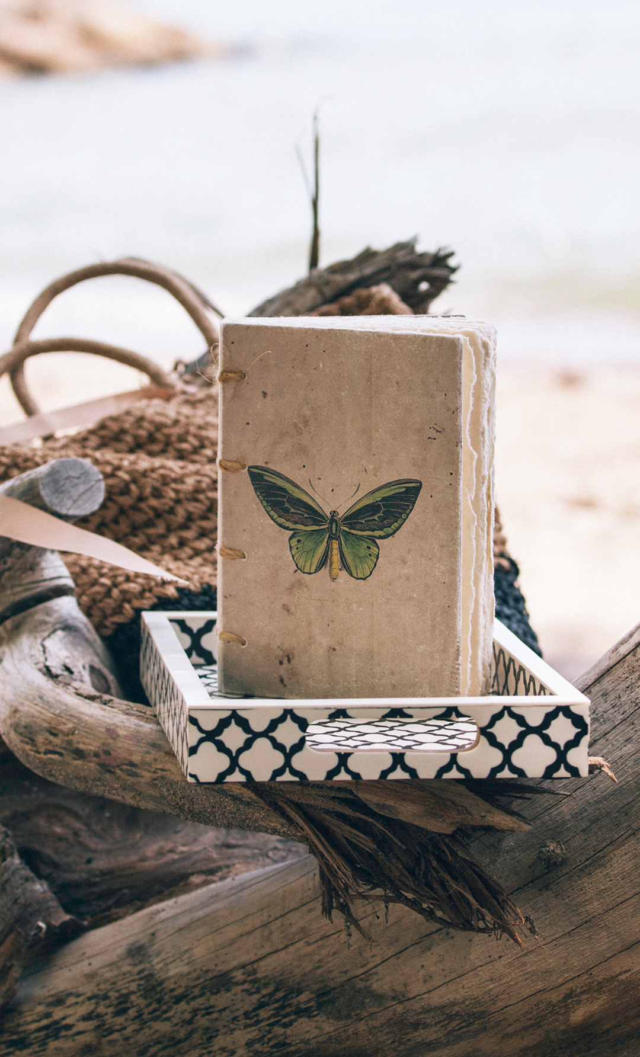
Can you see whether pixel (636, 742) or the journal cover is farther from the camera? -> Pixel (636, 742)
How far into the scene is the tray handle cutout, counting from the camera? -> Roughly 72.7 centimeters
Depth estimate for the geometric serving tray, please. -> Roughly 74.2 centimeters
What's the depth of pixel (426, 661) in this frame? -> Roughly 80.2 centimeters
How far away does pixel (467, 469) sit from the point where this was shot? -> Roughly 79.7 centimeters
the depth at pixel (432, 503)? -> Roughly 79.0 centimeters
